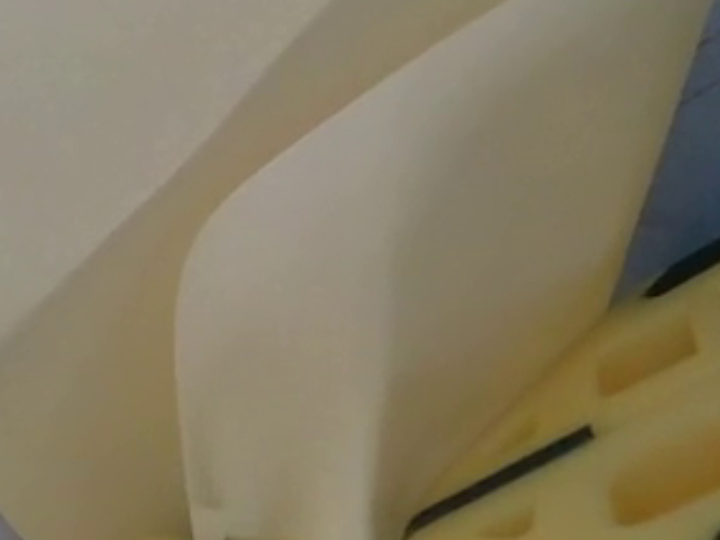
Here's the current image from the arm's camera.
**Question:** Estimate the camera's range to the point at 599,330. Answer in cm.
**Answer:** 10.9

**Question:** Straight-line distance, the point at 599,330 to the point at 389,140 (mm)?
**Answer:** 32

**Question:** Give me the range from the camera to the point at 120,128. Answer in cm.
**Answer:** 8.4

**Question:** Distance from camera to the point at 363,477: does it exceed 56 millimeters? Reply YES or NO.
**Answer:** YES

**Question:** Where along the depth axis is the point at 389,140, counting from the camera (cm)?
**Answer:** 9.5

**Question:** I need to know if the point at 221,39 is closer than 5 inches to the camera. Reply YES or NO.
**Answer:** YES

